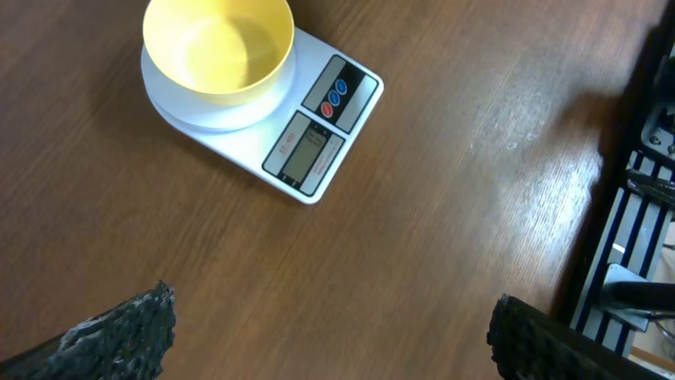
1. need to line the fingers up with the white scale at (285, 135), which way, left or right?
Left.
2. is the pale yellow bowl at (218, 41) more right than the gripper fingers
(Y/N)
N.
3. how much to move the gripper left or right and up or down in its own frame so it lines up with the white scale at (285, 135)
Left by 5.0 cm; down by 2.4 cm.
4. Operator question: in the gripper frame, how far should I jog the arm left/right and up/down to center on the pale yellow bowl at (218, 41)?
Left by 11.1 cm; up by 5.7 cm.
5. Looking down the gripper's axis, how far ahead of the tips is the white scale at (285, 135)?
Approx. 24.4 cm.
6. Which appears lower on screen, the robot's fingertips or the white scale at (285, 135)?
The robot's fingertips.
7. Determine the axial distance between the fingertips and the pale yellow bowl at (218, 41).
Approx. 27.6 cm.
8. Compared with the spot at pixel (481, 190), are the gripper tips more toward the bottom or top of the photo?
Bottom.
